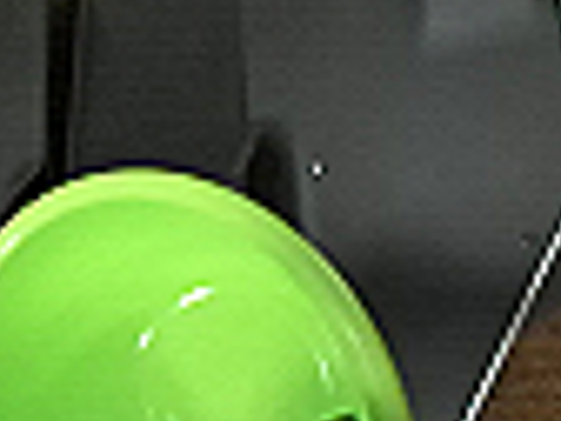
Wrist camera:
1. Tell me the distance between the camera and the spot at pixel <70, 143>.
54.6 centimeters.
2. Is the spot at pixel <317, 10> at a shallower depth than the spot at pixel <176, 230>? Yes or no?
No.
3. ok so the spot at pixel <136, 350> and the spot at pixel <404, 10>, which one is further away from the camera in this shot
The spot at pixel <404, 10>.
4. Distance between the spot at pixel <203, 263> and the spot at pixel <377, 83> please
29.4 centimeters.
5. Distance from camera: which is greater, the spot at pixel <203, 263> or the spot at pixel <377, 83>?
The spot at pixel <377, 83>.
